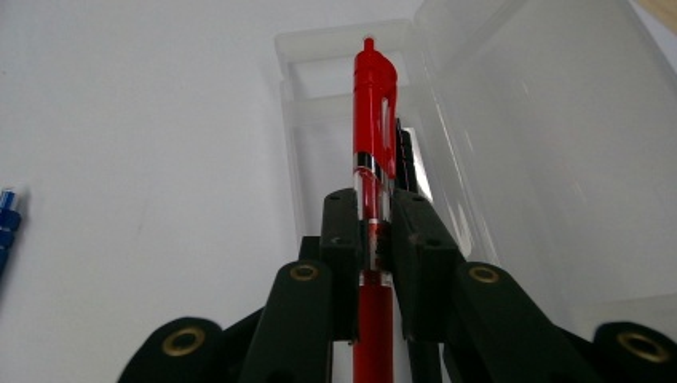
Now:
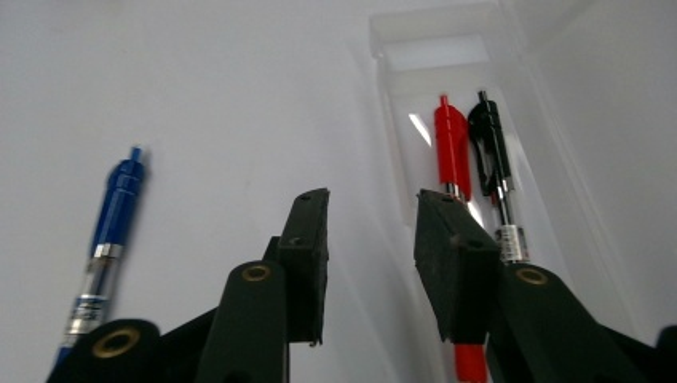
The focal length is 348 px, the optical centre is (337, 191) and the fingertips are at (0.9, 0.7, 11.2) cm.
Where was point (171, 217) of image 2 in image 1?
[50, 270]
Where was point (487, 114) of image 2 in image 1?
[400, 145]
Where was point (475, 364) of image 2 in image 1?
out of view
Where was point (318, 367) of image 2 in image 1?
out of view
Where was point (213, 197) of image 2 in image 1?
[100, 244]
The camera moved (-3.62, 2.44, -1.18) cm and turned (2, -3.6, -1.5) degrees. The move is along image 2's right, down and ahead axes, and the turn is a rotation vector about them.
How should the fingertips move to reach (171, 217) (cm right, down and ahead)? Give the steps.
Match in image 1: (50, 270)
Lens distortion: small
Without the rotation = (50, 270) rotated by (-2, 3.6, 1.5) degrees = (81, 272)
Shift in x = 81 - 171 = -90 px
Pixels from centre = 81 - 337 = -256 px
Depth = (focal length · move right - pixels from centre · move ahead) / shift = (348 · (-3.62) - (-256) · (-1.18)) / (-90) = (-1259.76 - 302.08) / (-90) = -1561.84 / (-90) = 17.4 cm
Right of the camera = (x - centre x) · depth / focal length = (171 - 337) · 17.4 / 348 = -8.3 cm
Down from the camera = (y - centre y) · depth / focal length = (217 - 191) · 17.4 / 348 = 1.3 cm
Offset = (right, down, depth) - fingertips = (-8.3, 1.3, 17.4) - (0.9, 0.7, 11.2) = (-9.2, 0.6, 6.2) cm
Would the fingertips close on that exact spot? no
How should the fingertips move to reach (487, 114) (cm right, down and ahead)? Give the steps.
Match in image 1: (400, 145)
Lens distortion: small
Without the rotation = (400, 145) rotated by (-2, 3.6, 1.5) degrees = (424, 159)
Shift in x = 424 - 487 = -63 px
Pixels from centre = 424 - 337 = 87 px
Depth = (focal length · move right - pixels from centre · move ahead) / shift = (348 · (-3.62) - 87 · (-1.18)) / (-63) = (-1259.76 - (-102.66)) / (-63) = -1157.1 / (-63) = 18.4 cm
Right of the camera = (x - centre x) · depth / focal length = (487 - 337) · 18.4 / 348 = 7.9 cm
Down from the camera = (y - centre y) · depth / focal length = (114 - 191) · 18.4 / 348 = -4.1 cm
Offset = (right, down, depth) - fingertips = (7.9, -4.1, 18.4) - (0.9, 0.7, 11.2) = (7.0, -4.8, 7.2) cm
Would the fingertips close on that exact spot? no
